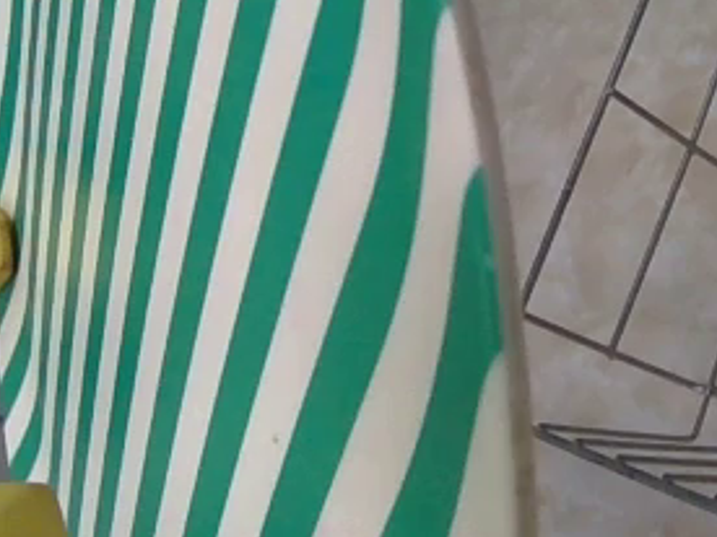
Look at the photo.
### Is the point at (x=97, y=190) less than 0.4 m out from the lens? True or false?
True.

### If you measured from the camera, would the point at (x=292, y=434) or the point at (x=71, y=476) be closer?
The point at (x=292, y=434).

### How far does the point at (x=466, y=107) lie from the point of view of this shot?
Looks like 0.078 m.

### What's the distance to the point at (x=58, y=250) from the camera position?
Somewhere near 0.217 m.

### Is the point at (x=455, y=146) more remote from the camera than the point at (x=245, y=400)? True or false?
False.

### how far away is the point at (x=292, y=434) from the point at (x=466, y=107)
It's about 0.053 m.

